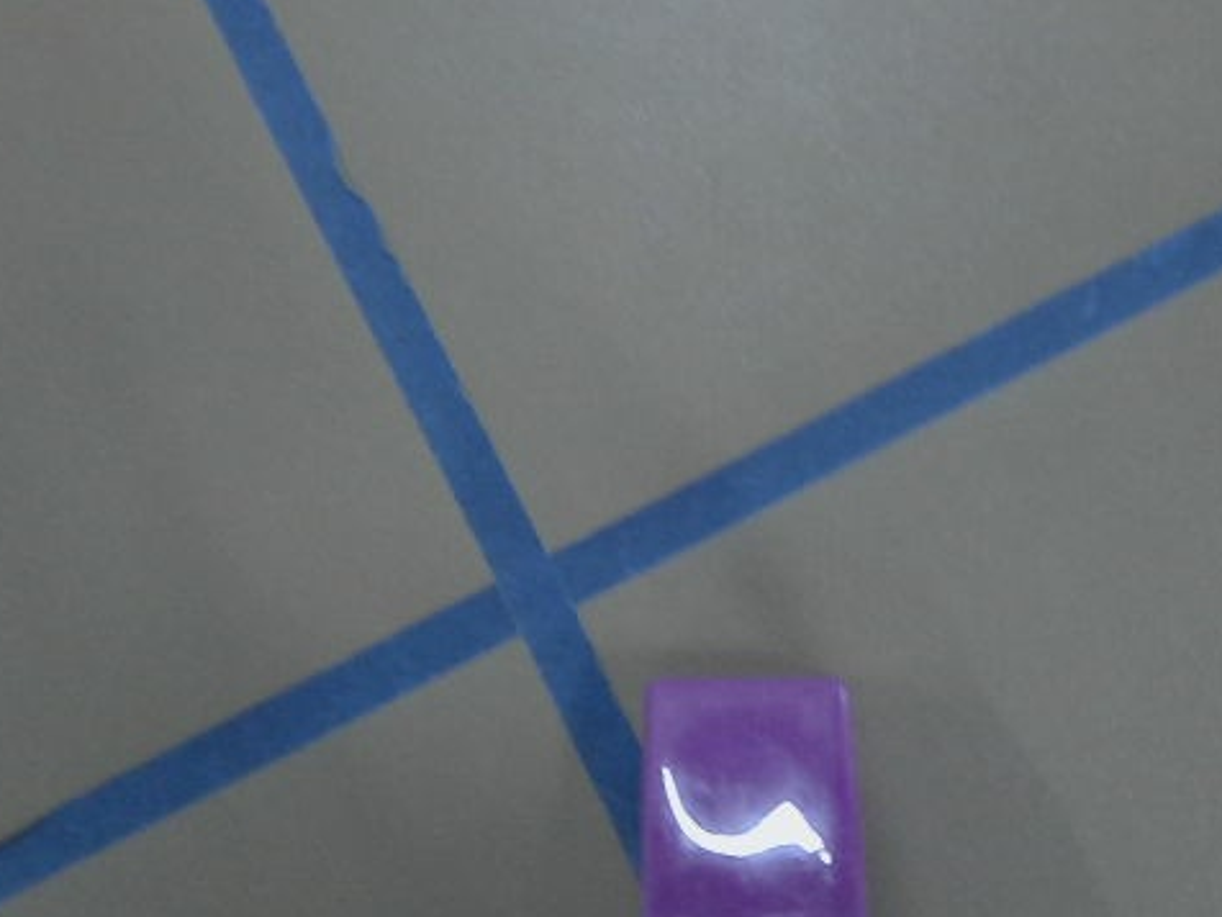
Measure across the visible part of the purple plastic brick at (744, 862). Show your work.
Real span ~ 3.0 cm
Edges: (645, 863), (861, 861)
Span in the image = sqrt((861 - 645)**2 + (863 - 861)**2) = 216 px
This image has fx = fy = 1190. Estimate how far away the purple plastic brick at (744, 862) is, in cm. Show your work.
Depth = focal length * real span / span in the image = 1190 * 3.0 / 216 = 16.5 cm
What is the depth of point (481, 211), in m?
0.217
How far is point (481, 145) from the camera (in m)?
0.219
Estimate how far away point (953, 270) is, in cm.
21.3
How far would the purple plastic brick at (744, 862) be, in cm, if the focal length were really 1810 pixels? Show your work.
Depth = focal length * real span / span in the image = 1810 * 3.0 / 216 = 25.1 cm
